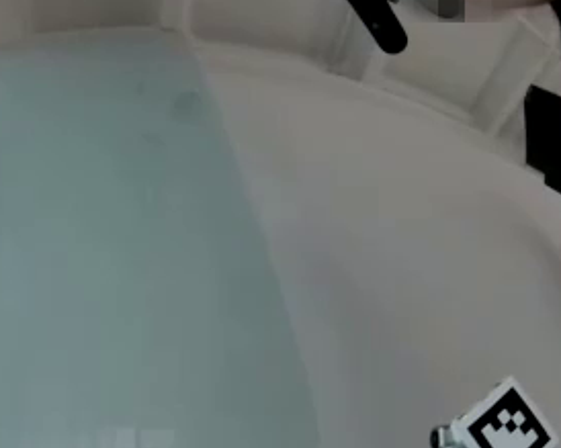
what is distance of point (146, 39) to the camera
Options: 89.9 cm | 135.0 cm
89.9 cm
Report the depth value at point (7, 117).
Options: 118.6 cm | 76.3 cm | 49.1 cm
49.1 cm
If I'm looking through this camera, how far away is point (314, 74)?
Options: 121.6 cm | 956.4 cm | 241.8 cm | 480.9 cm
241.8 cm
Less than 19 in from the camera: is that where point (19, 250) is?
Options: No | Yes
Yes
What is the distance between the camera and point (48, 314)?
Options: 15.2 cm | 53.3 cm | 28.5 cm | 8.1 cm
28.5 cm
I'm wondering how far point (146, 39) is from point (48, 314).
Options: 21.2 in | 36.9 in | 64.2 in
36.9 in
